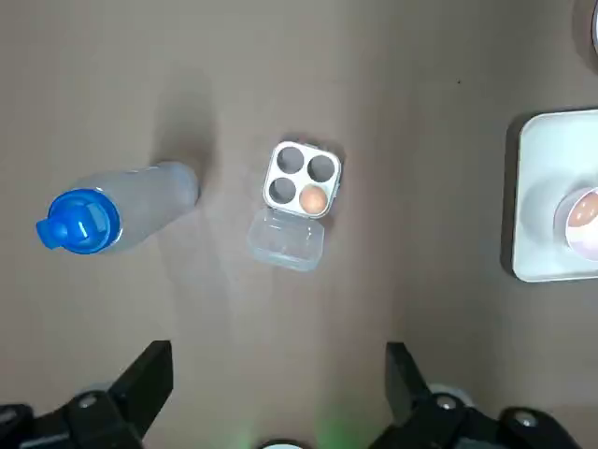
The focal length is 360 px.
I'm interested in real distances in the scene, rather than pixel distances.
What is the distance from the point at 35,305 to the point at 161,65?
18.28 inches

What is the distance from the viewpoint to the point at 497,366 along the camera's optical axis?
25.20 inches

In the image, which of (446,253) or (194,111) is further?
(446,253)

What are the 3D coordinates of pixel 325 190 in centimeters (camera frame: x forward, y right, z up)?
(54.1, 3.7, 5.8)

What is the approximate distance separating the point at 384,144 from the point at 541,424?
0.509 meters

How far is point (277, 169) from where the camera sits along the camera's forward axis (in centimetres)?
54.2

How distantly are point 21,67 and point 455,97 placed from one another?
65.2 centimetres

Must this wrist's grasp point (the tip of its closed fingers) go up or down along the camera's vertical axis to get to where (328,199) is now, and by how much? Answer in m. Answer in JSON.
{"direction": "up", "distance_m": 0.095}

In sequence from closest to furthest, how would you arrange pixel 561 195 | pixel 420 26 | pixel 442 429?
pixel 442 429, pixel 420 26, pixel 561 195

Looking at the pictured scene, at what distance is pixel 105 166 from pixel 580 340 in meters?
0.852

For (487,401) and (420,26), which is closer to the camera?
(420,26)

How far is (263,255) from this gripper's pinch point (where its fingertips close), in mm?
314

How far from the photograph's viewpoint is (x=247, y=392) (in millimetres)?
661

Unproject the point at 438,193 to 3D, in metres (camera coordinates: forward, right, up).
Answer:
(0.573, 0.218, 0.058)

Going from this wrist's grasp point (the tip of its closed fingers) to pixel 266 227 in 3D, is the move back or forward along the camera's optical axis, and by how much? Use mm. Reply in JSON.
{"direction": "forward", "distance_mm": 383}

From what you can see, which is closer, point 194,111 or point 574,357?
point 194,111

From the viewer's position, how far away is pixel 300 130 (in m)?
0.555

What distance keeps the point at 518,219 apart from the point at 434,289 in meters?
0.173

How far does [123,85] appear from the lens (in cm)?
54.4

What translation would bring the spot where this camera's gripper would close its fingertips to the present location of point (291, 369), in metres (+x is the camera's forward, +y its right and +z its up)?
(0.493, -0.007, -0.201)

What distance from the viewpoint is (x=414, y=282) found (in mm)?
607

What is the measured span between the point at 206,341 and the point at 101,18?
534 millimetres

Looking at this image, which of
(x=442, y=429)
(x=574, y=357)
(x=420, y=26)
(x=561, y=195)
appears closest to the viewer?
(x=442, y=429)

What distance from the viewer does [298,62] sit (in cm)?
53.3

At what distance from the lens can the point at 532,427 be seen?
0.085 m

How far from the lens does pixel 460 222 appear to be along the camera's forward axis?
58.3 centimetres

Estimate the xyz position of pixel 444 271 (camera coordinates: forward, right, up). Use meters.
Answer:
(0.602, 0.239, -0.070)
